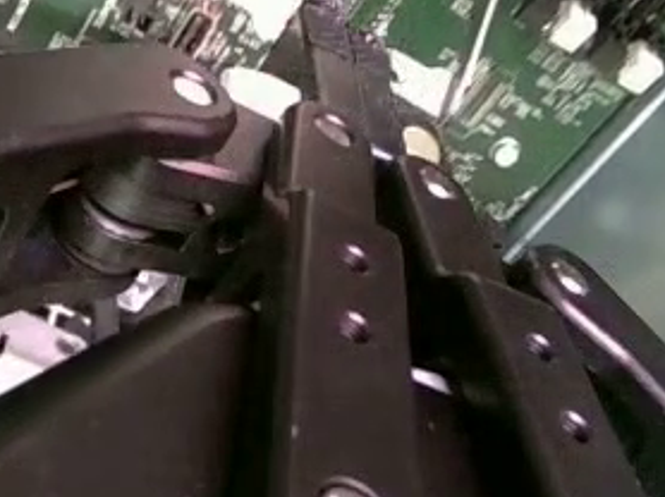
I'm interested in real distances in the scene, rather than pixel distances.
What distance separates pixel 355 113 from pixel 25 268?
5.4cm

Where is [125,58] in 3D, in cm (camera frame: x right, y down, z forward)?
(-2.4, -2.2, 10.9)

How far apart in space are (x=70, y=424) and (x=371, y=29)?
6.94 inches

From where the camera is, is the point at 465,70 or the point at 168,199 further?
the point at 465,70

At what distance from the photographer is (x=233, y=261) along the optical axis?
10.9 centimetres

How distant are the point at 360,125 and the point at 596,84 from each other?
0.428ft

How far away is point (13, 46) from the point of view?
21.3 centimetres

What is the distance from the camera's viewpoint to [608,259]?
0.23 metres

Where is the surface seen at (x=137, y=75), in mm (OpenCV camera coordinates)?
(-23, -20, 107)

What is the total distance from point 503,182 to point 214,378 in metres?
0.19

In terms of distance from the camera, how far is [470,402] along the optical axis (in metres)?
0.09

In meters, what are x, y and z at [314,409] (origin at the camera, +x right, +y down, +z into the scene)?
(-0.001, 0.012, 0.073)

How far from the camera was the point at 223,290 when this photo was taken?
10.7 centimetres

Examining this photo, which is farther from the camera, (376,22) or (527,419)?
(376,22)

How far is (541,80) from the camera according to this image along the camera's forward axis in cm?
24.1

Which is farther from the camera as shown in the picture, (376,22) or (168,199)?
(376,22)

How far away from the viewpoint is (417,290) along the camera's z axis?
0.359 feet

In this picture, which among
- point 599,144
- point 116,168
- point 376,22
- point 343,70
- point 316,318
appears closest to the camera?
point 316,318

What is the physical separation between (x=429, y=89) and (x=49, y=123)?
16.0 cm

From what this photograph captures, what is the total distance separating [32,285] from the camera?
0.10 m

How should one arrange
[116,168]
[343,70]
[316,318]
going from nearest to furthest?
1. [316,318]
2. [116,168]
3. [343,70]

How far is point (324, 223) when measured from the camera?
97 millimetres

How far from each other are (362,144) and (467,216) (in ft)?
0.06
